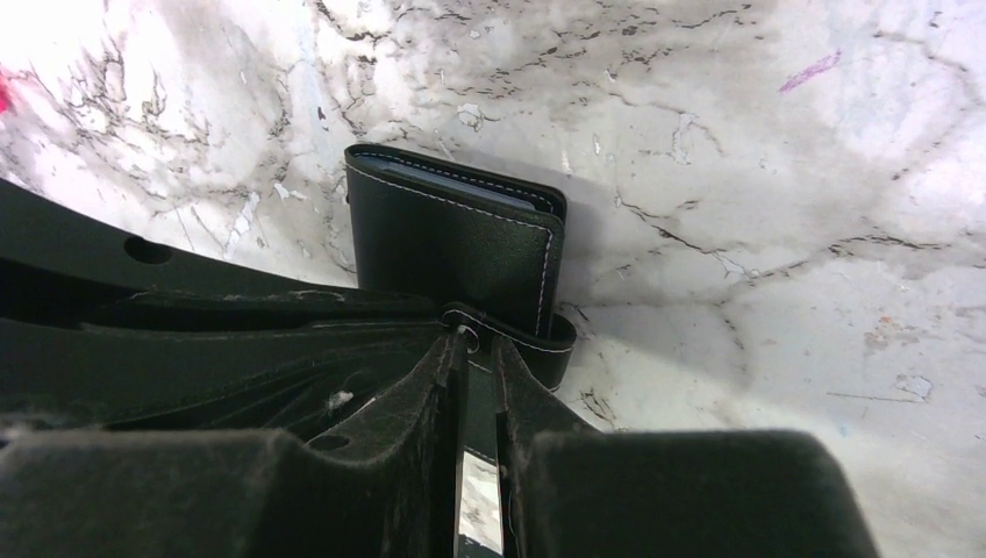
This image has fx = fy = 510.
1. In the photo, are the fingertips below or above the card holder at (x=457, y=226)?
below
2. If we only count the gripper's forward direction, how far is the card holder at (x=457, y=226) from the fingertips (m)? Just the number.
0.023
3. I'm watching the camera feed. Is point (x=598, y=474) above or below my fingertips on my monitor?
below
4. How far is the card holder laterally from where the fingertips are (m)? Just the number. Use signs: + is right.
-0.006
